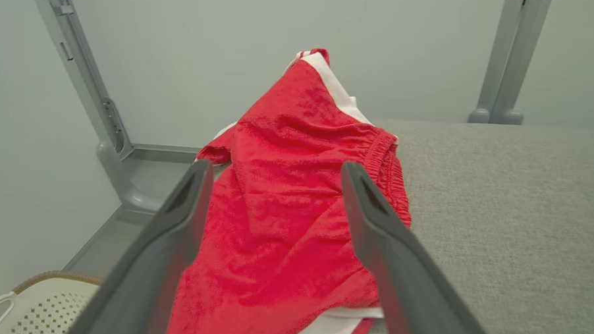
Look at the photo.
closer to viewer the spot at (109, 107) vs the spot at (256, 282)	spot at (256, 282)
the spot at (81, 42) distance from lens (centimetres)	78.8
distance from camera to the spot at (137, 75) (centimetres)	83.0
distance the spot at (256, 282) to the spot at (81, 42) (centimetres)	87.5
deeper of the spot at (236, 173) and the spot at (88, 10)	spot at (88, 10)
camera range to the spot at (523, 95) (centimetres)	69.0
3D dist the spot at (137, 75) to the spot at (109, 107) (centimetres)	14.6
